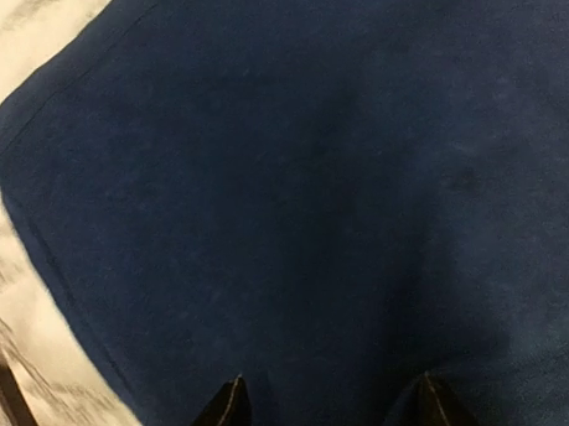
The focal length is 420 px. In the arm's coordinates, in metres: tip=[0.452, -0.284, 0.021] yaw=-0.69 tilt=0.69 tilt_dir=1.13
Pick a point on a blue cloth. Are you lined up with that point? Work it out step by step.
Blue cloth: at (384, 133)
Spot straight below the gripper: (337, 397)
Gap right in the image: about 0.014 m
Gap up in the image: about 0.069 m
Image right, in the arm's axes = (cos(yaw), sin(yaw)) = (cos(-0.69), sin(-0.69)) = (0.771, -0.637)
Image up, in the arm's axes = (-sin(yaw), cos(yaw)) = (0.637, 0.771)
Move = gap right * image right + gap up * image up = 0.014 * (0.771, -0.637) + 0.069 * (0.637, 0.771) = (0.055, 0.044) m
Target = tip + move = (0.452, -0.284) + (0.055, 0.044) = (0.507, -0.240) m
Distance to move = sqrt(0.055^2 + 0.044^2) = 0.070 m
Lined up (within 0.02 m)? 0.070 >= 0.02, so no
